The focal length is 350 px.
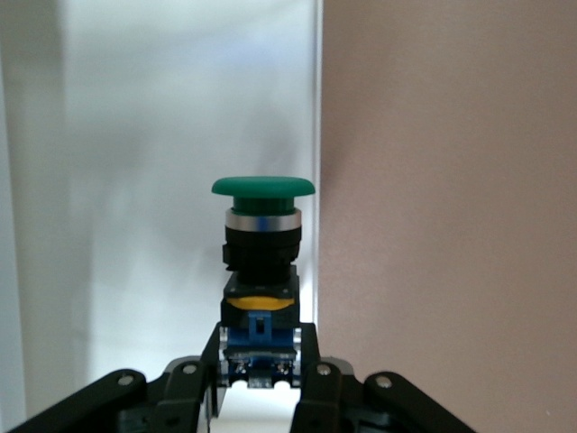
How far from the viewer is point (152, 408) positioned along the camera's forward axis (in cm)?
10.5

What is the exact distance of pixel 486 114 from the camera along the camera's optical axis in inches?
10.72

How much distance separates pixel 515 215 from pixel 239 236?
0.835ft

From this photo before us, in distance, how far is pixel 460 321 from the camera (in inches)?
11.42

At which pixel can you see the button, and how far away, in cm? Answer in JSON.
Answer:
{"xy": [261, 248], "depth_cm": 12.5}

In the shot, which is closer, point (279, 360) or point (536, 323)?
point (279, 360)

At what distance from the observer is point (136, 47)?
0.677ft

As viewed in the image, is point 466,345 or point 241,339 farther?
point 466,345

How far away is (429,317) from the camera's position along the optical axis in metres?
0.289

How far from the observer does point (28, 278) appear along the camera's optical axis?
23.6 cm

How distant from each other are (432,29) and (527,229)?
0.177 metres

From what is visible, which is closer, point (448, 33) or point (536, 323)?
point (448, 33)

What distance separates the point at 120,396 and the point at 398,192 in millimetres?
234

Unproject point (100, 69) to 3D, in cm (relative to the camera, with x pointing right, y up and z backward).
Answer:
(-11.6, 9.0, -21.1)

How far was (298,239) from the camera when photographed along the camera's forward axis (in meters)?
0.133

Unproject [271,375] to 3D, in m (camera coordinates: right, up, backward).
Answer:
(-0.007, -0.059, -0.130)

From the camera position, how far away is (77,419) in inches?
3.69

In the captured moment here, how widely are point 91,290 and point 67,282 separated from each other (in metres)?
0.018
